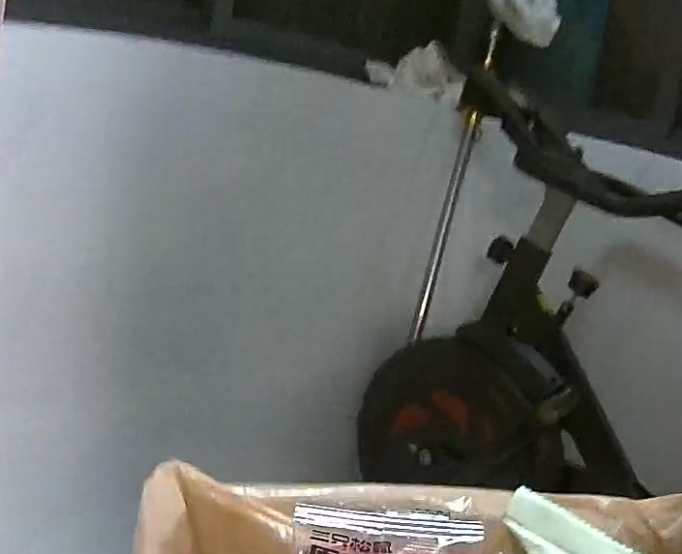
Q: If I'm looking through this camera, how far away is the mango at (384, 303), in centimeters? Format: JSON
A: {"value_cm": null}
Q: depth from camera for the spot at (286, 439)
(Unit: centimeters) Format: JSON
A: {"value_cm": 146}
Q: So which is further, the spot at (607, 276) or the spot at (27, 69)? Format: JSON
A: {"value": "spot at (607, 276)"}
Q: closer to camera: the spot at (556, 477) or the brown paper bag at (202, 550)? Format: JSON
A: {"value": "brown paper bag at (202, 550)"}
